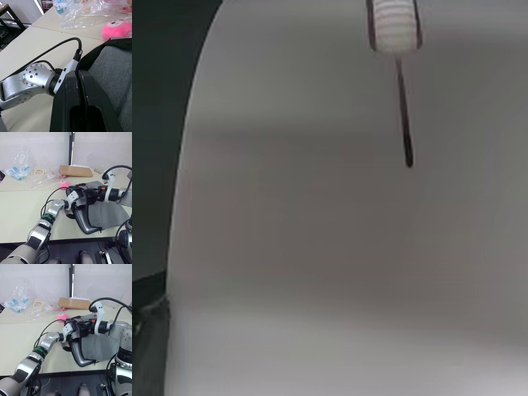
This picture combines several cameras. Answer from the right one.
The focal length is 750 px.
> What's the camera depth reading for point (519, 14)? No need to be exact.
4 inches
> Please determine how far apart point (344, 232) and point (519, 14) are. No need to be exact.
2 inches
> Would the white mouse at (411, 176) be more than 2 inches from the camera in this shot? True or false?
true
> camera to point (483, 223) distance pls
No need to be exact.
3 inches
